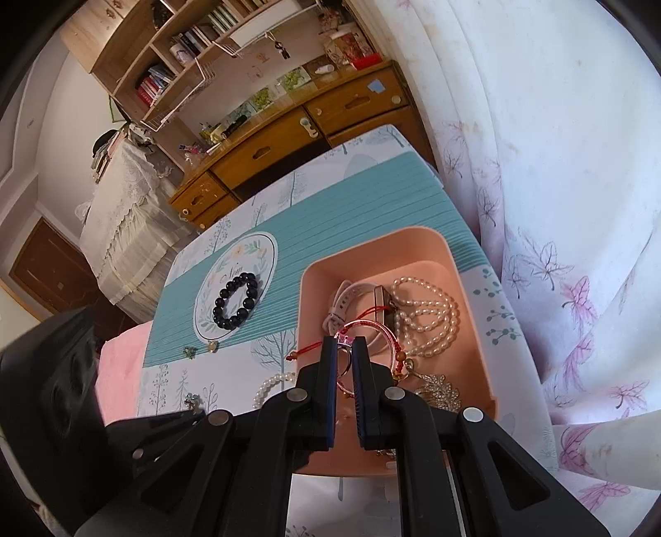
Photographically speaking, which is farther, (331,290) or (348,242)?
(348,242)

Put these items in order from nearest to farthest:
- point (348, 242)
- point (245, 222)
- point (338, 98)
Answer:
point (348, 242), point (245, 222), point (338, 98)

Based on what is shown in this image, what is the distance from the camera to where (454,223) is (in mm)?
233

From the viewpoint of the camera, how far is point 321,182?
15.97 inches

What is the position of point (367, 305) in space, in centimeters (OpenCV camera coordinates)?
(2.5, 2.0, 23.2)

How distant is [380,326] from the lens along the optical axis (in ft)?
0.59

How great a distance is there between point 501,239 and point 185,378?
68.6cm

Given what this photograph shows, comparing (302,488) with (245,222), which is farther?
(245,222)

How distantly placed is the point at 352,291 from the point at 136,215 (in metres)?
1.45

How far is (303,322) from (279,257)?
0.17 metres

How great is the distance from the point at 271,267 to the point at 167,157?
4.415 ft

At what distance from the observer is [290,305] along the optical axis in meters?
0.29

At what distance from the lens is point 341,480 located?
0.16 metres

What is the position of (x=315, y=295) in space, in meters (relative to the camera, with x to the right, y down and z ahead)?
(-0.024, 0.011, 0.229)

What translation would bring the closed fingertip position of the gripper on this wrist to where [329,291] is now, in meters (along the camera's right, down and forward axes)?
(-0.012, -0.028, 0.115)

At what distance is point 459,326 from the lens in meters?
0.18

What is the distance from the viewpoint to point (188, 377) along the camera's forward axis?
12.51 inches

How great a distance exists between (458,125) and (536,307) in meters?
0.45

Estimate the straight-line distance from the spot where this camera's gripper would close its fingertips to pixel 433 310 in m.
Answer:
0.10

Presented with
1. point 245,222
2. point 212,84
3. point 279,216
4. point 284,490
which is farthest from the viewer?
point 212,84

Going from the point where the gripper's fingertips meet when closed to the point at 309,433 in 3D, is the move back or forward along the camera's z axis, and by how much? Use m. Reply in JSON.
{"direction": "back", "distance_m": 0.063}

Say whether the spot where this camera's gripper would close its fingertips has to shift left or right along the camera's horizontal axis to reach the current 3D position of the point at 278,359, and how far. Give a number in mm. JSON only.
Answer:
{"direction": "left", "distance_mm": 67}

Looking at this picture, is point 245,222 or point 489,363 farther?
point 245,222

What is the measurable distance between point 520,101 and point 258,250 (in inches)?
15.84

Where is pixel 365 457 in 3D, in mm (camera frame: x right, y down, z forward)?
(18, 128, 154)

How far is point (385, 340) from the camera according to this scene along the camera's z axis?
0.20 meters

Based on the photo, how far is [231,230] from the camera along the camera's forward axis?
0.49m
